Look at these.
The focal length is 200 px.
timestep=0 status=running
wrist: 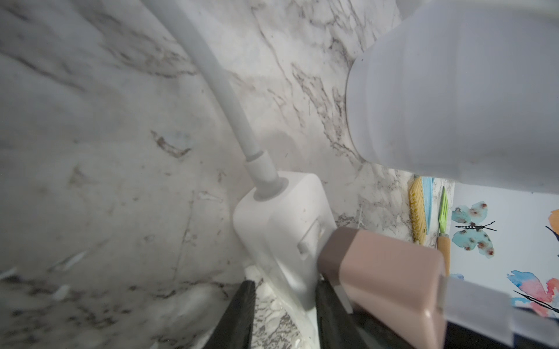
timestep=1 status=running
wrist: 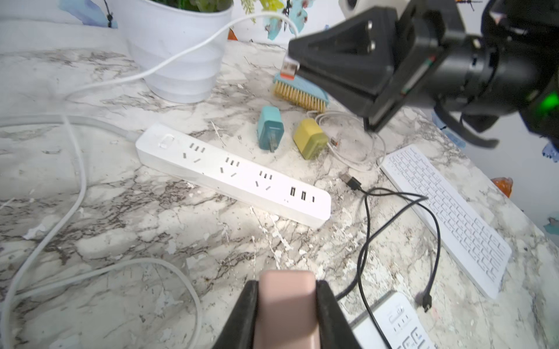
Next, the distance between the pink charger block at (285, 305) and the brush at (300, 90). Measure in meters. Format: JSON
{"result_m": 0.383}
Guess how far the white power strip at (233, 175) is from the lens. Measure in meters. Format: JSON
{"result_m": 0.219}
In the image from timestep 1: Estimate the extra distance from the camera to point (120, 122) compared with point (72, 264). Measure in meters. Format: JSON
{"result_m": 0.078}
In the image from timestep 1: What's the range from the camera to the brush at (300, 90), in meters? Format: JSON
{"result_m": 0.393}
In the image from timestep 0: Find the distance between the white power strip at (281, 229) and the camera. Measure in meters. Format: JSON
{"result_m": 0.076}
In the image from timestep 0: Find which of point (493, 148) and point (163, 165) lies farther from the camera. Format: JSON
{"result": "point (493, 148)"}
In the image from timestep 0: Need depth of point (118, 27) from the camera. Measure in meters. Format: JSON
{"result_m": 0.062}
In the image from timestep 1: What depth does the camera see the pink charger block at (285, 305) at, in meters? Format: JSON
{"result_m": 0.074}
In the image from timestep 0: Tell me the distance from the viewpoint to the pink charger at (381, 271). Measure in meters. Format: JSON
{"result_m": 0.075}
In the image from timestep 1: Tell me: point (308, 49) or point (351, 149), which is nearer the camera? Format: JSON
{"result": "point (308, 49)"}
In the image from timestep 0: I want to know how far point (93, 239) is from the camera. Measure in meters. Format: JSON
{"result_m": 0.061}
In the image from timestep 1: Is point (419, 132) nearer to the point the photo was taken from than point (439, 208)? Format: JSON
{"result": false}
